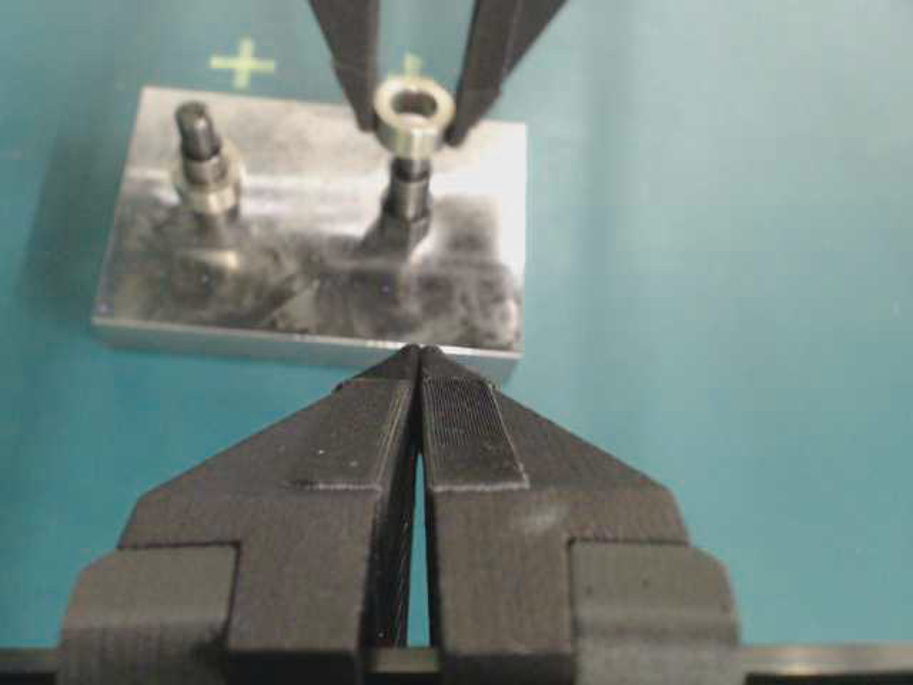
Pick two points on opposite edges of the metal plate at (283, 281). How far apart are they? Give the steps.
Actual span ≈ 14.9 cm
Edge pixels: (116, 215), (524, 251)
Apparent span = sqrt((524 - 116)^2 + (251 - 215)^2) = 410 px
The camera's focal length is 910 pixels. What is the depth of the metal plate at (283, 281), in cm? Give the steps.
Distance from the camera = focal length * actual span / apparent span = 910 * 14.9 / 410 = 33.1 cm
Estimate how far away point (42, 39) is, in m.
0.38
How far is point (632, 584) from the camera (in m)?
0.07
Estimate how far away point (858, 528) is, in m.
0.33
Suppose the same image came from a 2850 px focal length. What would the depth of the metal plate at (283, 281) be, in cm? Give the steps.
Distance from the camera = focal length * actual span / apparent span = 2850 * 14.9 / 410 = 103.6 cm
